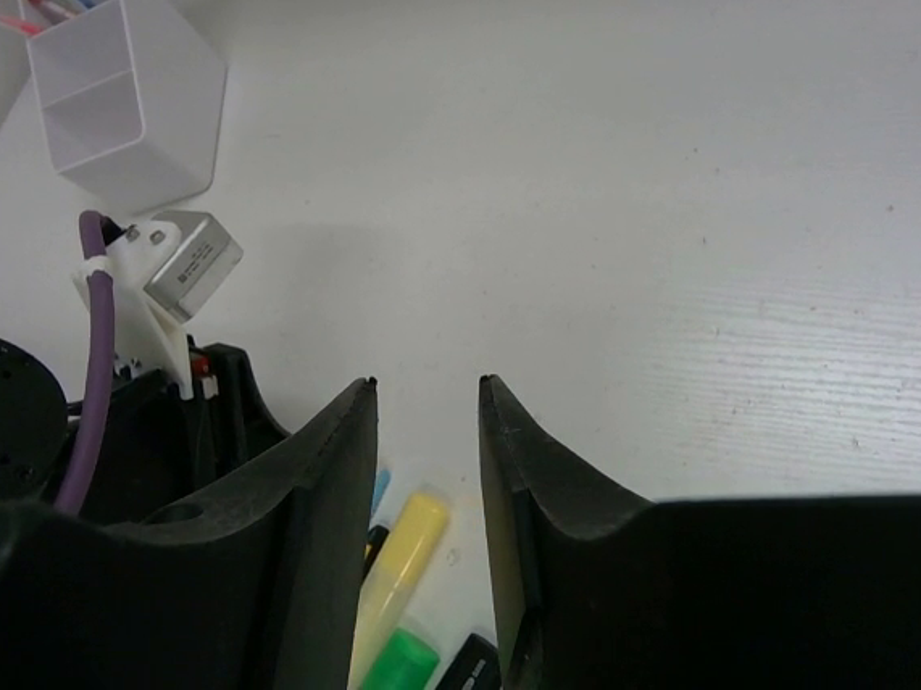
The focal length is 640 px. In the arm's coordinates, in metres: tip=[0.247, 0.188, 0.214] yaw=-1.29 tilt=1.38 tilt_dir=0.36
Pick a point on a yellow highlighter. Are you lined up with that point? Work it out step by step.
Yellow highlighter: pixel (402, 561)
Going straight down, the gripper lands at: (594, 520)
Gap right in the picture ≈ -0.096 m
Gap up in the picture ≈ -0.016 m
Picture right, in the arm's axes = (cos(yaw), sin(yaw)) = (cos(-1.29), sin(-1.29)) = (0.277, -0.961)
Picture up, in the arm's axes = (-sin(yaw), cos(yaw)) = (0.961, 0.277)
Move = gap right × picture right + gap up × picture up = -0.096 × (0.277, -0.961) + (-0.016) × (0.961, 0.277) = (-0.042, 0.088) m
New position = tip + move = (0.247, 0.188) + (-0.042, 0.088) = (0.205, 0.276) m
Distance to move = √((-0.042)² + 0.088²) = 0.098 m
Lined up (within 0.02 m)? 0.098 ≥ 0.02, so no
